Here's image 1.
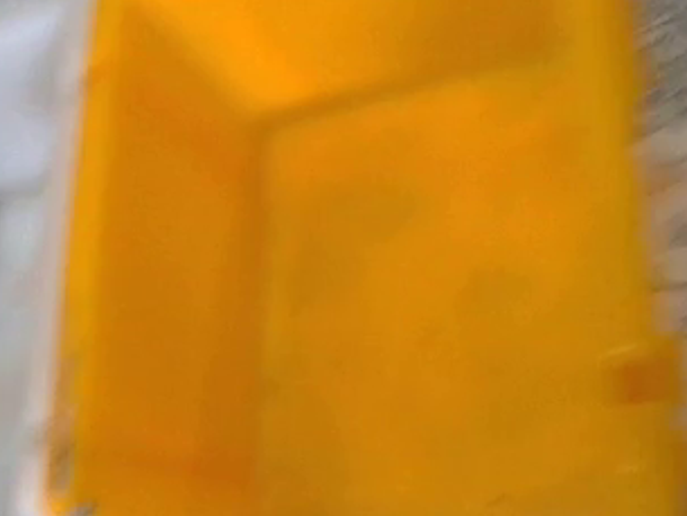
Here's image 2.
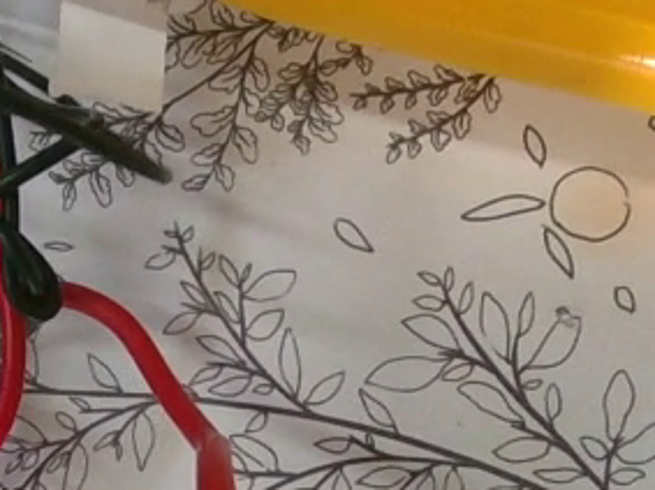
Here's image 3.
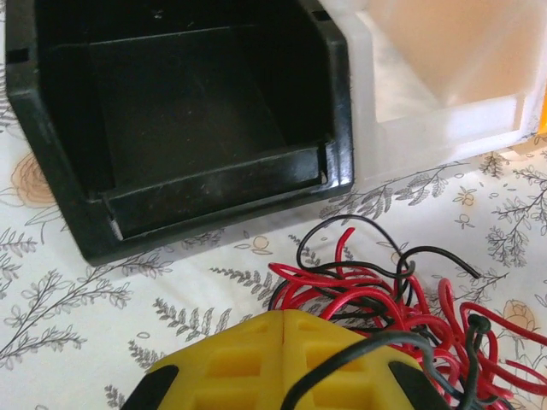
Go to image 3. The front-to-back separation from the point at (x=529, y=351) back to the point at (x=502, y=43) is 29 mm.
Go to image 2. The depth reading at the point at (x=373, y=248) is 112 mm.
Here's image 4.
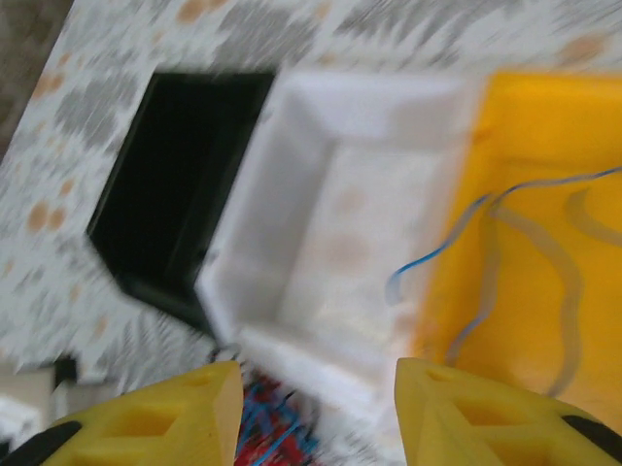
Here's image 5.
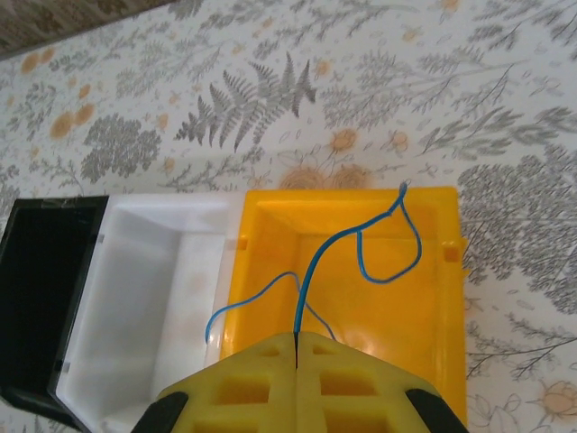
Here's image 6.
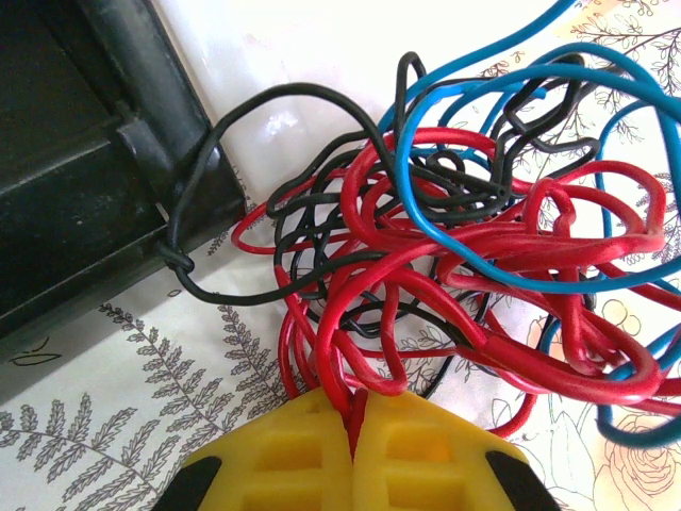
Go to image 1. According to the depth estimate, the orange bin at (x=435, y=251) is 247 mm from the camera.
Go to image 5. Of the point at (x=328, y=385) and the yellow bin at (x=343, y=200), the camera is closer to the point at (x=328, y=385).
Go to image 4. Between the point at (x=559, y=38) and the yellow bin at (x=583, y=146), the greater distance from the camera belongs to the point at (x=559, y=38).
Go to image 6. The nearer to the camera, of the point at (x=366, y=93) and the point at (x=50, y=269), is the point at (x=50, y=269).
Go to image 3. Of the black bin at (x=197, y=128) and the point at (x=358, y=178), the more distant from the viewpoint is the black bin at (x=197, y=128).
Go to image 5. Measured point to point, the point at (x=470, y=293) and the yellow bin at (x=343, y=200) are 110 mm apart.
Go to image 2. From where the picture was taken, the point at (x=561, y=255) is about 111 mm away.
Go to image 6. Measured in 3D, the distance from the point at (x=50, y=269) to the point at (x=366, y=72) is 107 mm.
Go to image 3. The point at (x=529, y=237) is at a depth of 191 mm.
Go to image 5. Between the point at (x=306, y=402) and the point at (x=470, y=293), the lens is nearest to the point at (x=306, y=402).
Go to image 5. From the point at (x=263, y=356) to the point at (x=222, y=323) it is 128 mm.
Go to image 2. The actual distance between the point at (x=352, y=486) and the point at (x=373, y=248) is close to 29 mm.
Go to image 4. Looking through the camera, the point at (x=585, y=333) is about 194 mm away.
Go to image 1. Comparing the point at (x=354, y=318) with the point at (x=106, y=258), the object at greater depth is the point at (x=354, y=318).
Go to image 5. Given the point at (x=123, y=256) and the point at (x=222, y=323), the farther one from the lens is the point at (x=123, y=256).
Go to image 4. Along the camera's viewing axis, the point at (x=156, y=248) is 324 mm out.
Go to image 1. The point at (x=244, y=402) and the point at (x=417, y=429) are 49 mm apart.
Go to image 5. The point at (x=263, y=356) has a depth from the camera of 78 mm.
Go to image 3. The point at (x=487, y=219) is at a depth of 194 mm.
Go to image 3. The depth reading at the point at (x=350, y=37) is 133 mm.
